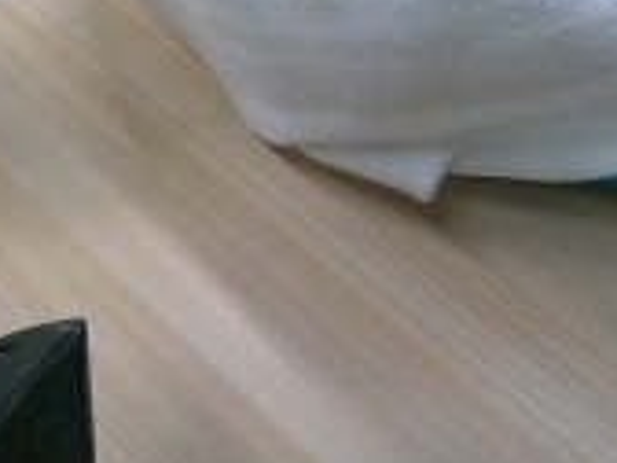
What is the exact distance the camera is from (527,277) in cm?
14.2

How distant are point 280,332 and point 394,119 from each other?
0.04 metres

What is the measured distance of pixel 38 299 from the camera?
0.14m

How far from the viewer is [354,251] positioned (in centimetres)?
14.6

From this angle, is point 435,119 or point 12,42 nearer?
point 435,119

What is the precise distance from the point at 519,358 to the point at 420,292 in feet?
0.07

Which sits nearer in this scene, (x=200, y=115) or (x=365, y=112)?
(x=365, y=112)

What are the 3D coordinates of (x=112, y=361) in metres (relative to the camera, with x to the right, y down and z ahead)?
(-0.034, 0.023, 0.137)

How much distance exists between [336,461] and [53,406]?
58 mm

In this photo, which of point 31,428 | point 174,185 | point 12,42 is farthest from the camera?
point 12,42

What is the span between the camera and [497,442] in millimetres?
127

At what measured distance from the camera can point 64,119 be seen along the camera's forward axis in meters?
0.16

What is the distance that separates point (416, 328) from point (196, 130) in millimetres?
60

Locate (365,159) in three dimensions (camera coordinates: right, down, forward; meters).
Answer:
(0.010, -0.012, 0.135)

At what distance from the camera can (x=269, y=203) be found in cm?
15.2

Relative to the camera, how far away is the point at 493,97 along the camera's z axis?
0.11 meters

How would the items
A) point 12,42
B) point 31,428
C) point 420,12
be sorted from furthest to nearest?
point 12,42
point 420,12
point 31,428

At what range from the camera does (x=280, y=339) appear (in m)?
0.14

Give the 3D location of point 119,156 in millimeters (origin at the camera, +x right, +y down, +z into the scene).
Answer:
(-37, -14, 159)

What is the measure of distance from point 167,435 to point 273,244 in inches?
1.56

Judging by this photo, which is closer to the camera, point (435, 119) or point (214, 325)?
point (435, 119)

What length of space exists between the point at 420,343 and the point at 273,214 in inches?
1.45

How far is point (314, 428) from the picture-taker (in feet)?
0.42
